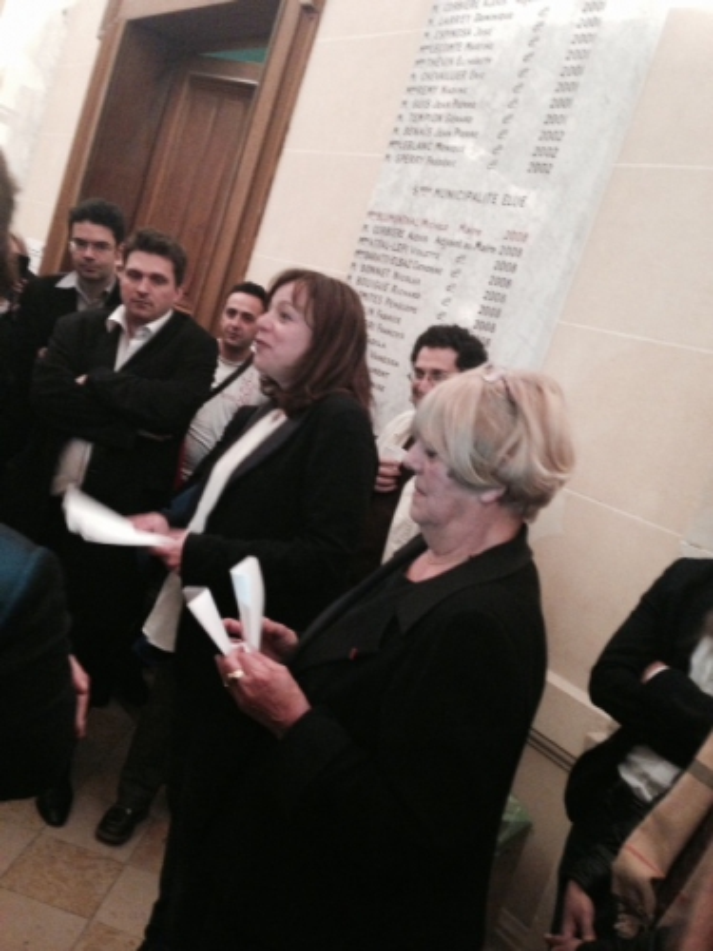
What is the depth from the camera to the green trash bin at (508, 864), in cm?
235.7
